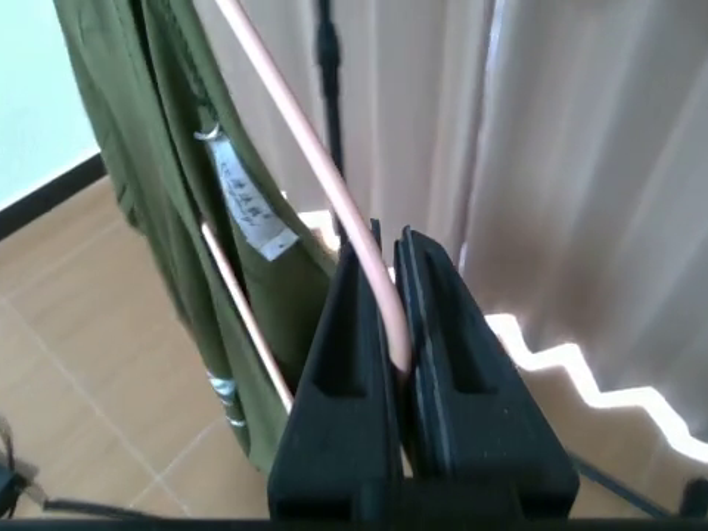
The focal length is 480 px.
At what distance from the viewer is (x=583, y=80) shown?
23.77 inches

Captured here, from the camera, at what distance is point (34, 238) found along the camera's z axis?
1577mm

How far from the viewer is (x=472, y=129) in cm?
75.0

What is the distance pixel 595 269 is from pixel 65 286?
4.682 feet

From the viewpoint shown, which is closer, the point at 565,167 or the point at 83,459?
the point at 565,167

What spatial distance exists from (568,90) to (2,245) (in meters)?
1.741

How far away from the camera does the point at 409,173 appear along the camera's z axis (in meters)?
0.902

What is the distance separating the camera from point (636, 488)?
925 mm

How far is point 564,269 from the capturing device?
856 mm

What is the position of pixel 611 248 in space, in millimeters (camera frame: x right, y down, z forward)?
(415, -27, 767)

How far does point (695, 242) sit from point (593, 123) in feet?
0.767

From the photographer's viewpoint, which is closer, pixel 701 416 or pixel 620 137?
pixel 620 137

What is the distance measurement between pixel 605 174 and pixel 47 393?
1.377 metres

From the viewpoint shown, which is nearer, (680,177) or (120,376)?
(680,177)

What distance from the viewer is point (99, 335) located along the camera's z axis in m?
1.328

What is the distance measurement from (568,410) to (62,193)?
168.4 centimetres

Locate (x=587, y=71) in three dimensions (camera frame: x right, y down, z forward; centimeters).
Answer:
(29.2, -24.2, 59.3)

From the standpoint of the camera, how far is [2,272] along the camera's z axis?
4.967ft

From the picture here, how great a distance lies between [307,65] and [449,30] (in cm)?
32.6

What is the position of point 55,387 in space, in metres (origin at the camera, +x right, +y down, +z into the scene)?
(-0.788, 0.322, 1.256)

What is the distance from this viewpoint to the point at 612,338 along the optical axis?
2.979ft
